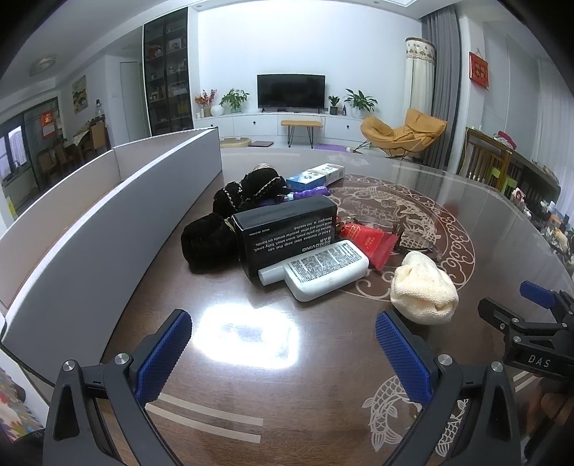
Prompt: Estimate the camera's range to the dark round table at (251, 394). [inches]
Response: About 5.3 inches.

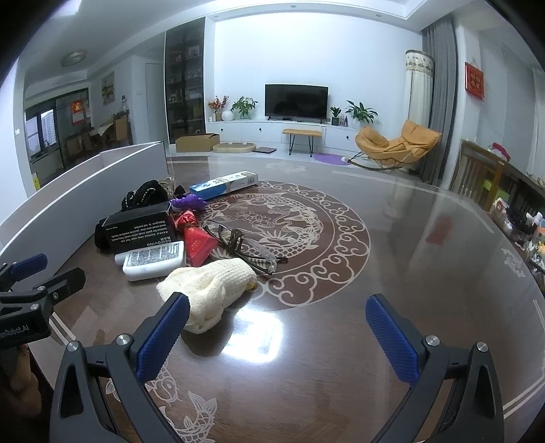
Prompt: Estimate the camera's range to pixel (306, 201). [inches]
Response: About 15.4 inches.

